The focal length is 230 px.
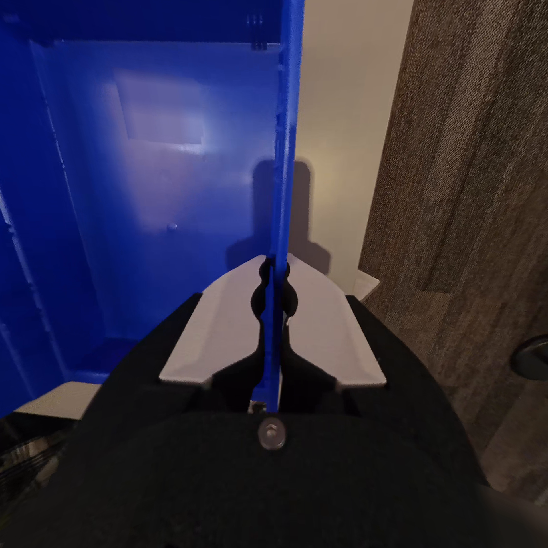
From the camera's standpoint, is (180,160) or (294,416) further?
(180,160)

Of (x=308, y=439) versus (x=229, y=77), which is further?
(x=229, y=77)

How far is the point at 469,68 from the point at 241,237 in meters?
1.019

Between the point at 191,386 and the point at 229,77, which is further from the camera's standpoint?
the point at 229,77

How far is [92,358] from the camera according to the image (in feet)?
0.733

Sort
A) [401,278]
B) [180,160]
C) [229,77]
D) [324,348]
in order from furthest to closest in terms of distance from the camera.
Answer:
[401,278], [180,160], [229,77], [324,348]

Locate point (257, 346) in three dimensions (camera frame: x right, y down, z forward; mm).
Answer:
(-5, 23, 72)

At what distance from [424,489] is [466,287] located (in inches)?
47.66

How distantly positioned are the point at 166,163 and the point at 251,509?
8.46 inches

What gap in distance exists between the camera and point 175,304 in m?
0.233

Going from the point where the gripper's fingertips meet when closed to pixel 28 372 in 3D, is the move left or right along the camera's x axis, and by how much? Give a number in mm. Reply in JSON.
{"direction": "left", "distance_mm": 192}

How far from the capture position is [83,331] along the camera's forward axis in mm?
223

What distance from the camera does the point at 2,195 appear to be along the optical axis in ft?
0.515

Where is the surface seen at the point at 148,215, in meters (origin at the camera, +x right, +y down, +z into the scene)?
(-0.111, -0.051, 0.204)

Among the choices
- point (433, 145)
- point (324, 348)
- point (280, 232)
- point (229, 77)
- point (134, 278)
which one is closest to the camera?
point (324, 348)

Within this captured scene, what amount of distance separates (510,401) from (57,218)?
5.937 feet

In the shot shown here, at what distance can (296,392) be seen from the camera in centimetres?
7.6

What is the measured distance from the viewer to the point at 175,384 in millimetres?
62

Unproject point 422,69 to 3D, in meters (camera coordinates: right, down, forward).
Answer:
(0.469, -0.646, 0.727)

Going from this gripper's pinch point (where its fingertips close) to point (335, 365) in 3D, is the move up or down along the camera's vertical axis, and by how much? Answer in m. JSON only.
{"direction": "down", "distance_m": 0.036}

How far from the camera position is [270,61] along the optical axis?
0.158m

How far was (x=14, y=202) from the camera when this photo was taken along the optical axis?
164 mm

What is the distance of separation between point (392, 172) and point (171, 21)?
0.879 meters

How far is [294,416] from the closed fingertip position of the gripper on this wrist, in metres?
0.101

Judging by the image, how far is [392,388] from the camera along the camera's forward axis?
62 millimetres

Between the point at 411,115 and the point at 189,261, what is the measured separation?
933 millimetres

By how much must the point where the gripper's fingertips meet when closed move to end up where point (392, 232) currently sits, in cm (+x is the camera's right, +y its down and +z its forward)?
(47.0, -15.6, 76.8)
